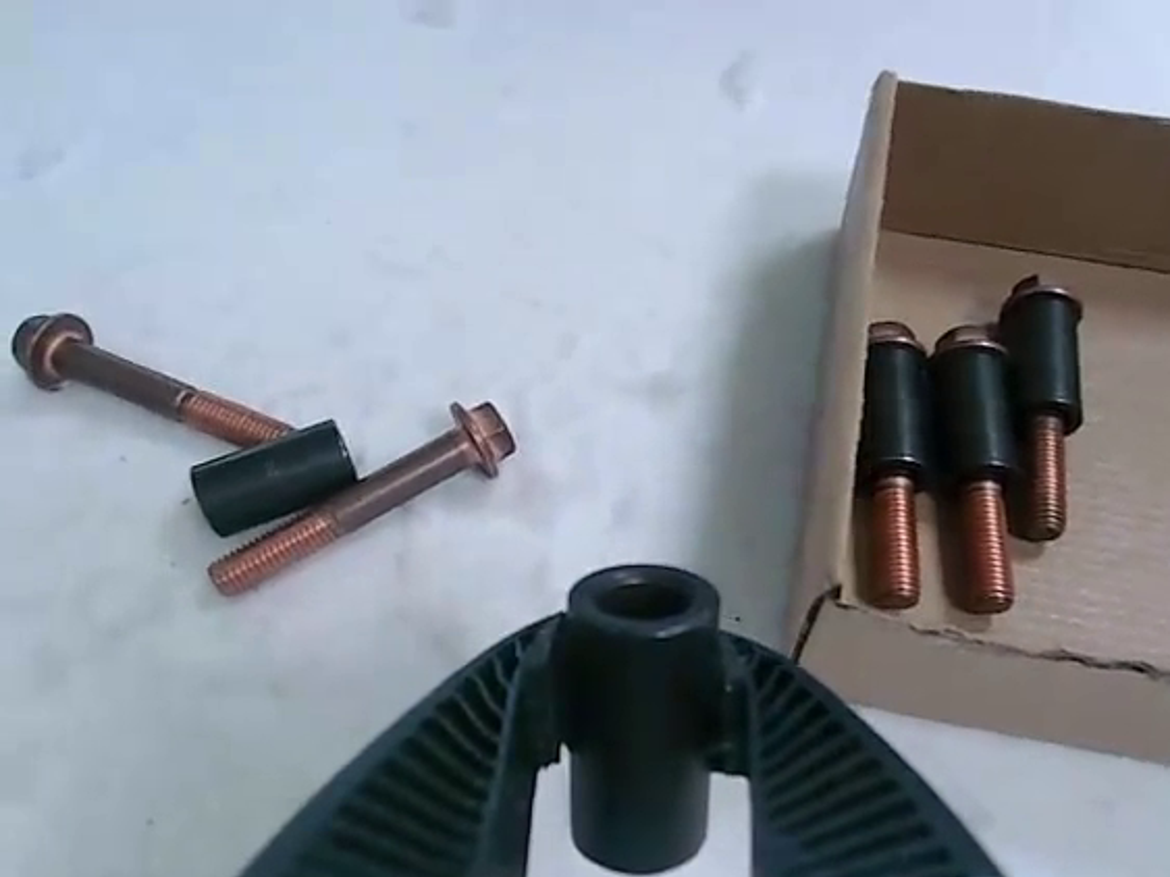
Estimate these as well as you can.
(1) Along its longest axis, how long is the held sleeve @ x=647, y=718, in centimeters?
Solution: 4.2 centimetres.
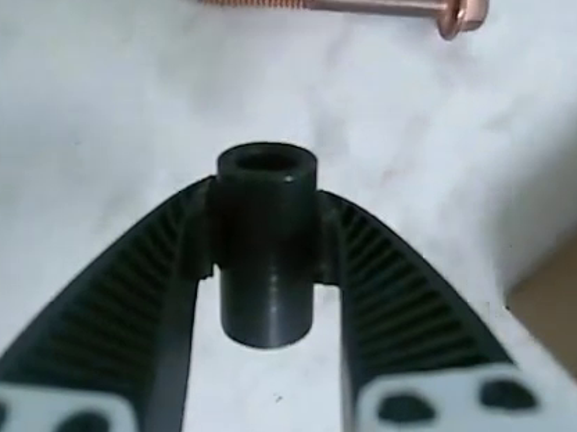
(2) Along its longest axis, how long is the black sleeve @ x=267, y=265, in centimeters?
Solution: 4.2 centimetres.
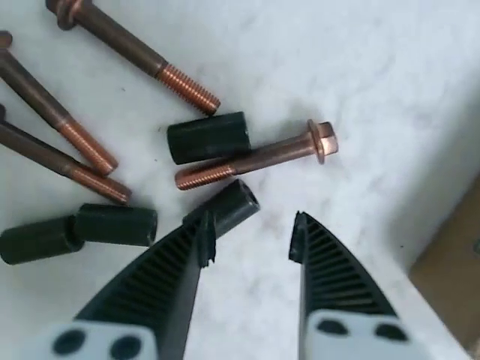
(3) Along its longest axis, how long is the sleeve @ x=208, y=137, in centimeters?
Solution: 3.2 centimetres.
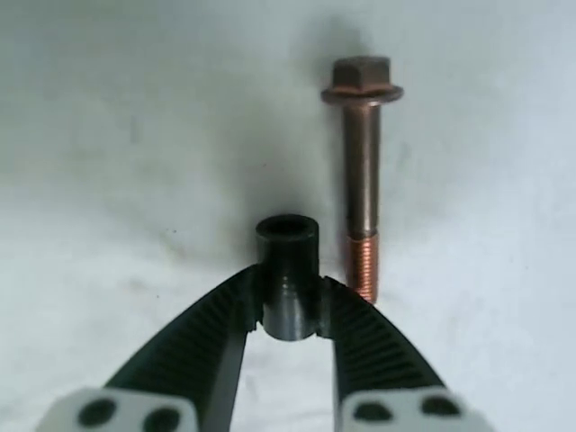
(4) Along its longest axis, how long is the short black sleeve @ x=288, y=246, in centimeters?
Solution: 4.3 centimetres.
